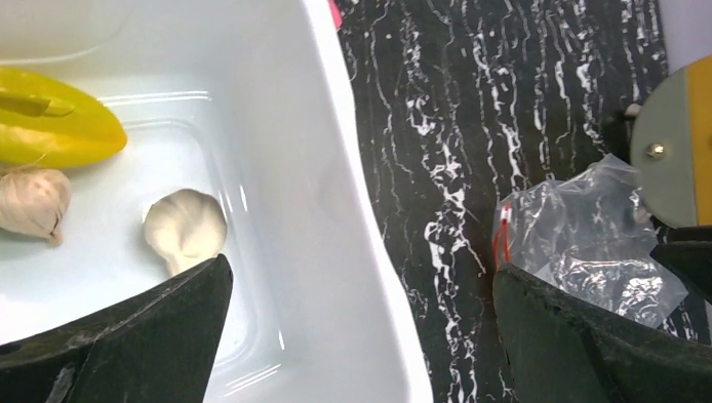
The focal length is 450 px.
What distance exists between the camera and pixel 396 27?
47.2 centimetres

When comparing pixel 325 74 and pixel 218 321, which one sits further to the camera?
pixel 325 74

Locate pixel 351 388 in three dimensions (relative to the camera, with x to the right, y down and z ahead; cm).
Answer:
(-0.3, 12.2, 28.7)

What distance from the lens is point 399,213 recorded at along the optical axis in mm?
440

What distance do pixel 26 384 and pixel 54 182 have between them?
258 mm

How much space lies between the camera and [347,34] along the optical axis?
442 millimetres

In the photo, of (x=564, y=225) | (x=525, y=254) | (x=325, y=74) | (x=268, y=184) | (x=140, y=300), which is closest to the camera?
(x=140, y=300)

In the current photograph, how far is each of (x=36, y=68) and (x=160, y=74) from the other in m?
0.077

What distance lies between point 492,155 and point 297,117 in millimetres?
296

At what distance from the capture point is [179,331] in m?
0.109

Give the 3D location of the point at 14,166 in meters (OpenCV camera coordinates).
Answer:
(-0.207, -0.021, 0.272)

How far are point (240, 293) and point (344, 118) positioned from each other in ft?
0.584

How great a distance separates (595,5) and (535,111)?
9.48 inches

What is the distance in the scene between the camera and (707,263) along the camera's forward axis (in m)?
0.318

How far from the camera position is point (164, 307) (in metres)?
0.102

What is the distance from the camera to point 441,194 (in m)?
0.467

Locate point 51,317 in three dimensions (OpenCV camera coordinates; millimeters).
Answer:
(-203, 78, 296)

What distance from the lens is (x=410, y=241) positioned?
17.38 inches

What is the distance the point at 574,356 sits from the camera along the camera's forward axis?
8.8 centimetres

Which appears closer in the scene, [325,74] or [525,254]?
[325,74]

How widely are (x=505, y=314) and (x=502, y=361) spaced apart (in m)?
0.385

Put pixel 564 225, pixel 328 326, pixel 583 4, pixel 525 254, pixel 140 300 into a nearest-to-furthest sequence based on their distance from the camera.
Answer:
pixel 140 300, pixel 328 326, pixel 525 254, pixel 564 225, pixel 583 4

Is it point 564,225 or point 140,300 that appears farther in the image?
point 564,225
